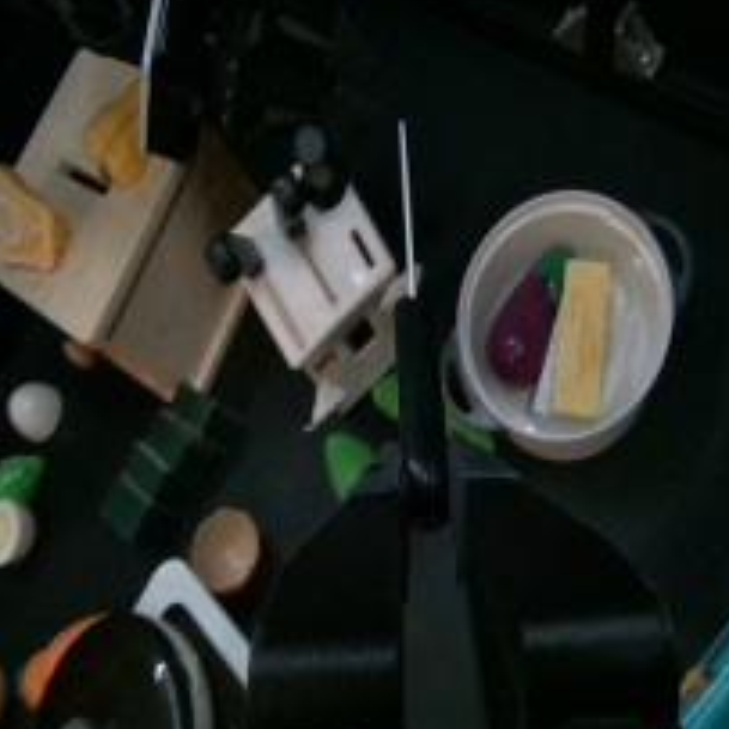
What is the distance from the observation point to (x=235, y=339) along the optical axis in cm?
46.4

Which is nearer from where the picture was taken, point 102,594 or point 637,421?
point 637,421

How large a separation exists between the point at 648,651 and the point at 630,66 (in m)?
0.386

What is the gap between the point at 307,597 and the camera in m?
0.080

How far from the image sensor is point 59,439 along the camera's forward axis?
0.503m

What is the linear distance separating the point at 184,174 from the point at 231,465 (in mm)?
159

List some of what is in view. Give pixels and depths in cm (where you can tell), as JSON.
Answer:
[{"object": "paring knife", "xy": [407, 307]}, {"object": "white bowl", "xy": [558, 321], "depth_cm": 34.2}]

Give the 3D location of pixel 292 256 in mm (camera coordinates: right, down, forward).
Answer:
(-39, -44, 318)

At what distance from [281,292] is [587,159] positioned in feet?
0.763

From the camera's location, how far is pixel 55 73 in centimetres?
67.9

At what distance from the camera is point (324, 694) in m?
0.070

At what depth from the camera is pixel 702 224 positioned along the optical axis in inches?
13.87

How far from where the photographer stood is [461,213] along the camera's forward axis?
42.4 cm

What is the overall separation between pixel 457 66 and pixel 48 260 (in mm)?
326

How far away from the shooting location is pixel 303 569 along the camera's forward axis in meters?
0.087

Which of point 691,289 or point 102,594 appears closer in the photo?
point 691,289

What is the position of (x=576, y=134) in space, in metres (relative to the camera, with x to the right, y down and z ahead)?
(0.154, -0.125, 0.406)

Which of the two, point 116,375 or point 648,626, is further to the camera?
point 116,375
